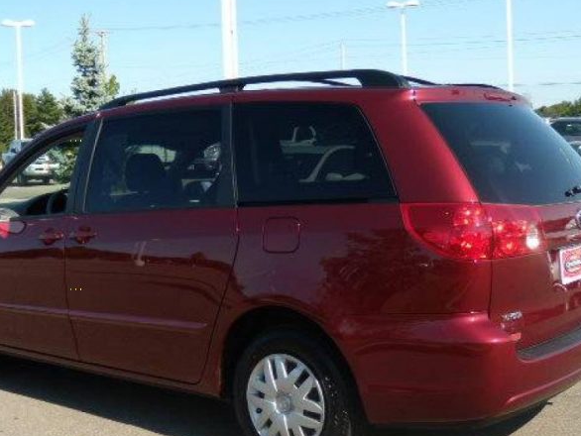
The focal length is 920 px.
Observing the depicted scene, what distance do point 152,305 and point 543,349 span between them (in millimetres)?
2094

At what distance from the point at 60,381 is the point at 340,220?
3.21 m

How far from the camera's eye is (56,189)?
239 inches

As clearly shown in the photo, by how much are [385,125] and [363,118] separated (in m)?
0.14

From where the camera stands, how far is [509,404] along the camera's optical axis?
4.15 meters

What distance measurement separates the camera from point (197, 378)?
195 inches

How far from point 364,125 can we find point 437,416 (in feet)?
4.66

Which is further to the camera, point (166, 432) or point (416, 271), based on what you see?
point (166, 432)

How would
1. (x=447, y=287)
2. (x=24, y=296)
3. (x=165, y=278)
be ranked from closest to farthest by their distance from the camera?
(x=447, y=287) < (x=165, y=278) < (x=24, y=296)

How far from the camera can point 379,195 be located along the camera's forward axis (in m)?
4.31

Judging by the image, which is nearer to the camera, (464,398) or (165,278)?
(464,398)

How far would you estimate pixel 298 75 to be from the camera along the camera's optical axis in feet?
16.5

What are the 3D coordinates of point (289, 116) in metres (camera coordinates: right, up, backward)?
(-0.01, 0.52, -4.76)

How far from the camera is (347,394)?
173 inches

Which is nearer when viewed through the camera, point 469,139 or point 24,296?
point 469,139

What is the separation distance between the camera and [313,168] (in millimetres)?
4569

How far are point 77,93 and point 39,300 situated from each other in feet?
50.5

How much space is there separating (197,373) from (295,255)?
0.99m

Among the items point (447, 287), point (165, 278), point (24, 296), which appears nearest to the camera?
point (447, 287)

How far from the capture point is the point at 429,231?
412cm

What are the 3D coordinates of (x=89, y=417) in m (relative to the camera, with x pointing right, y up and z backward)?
(-1.26, -1.25, -5.70)

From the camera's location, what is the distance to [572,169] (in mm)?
4939

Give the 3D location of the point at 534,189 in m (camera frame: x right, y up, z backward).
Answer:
(1.18, 0.14, -4.47)
